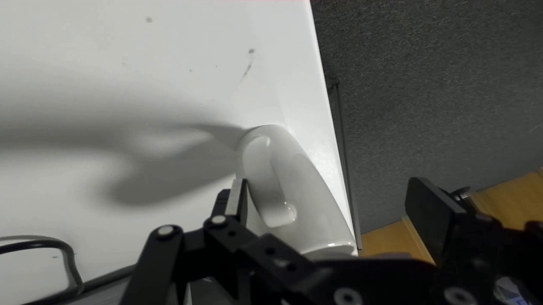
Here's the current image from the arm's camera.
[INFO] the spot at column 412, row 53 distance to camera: 1.5 m
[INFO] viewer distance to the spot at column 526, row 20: 1.5 m
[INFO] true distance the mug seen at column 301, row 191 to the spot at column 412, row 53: 1.6 m
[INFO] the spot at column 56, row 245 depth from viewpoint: 0.3 m
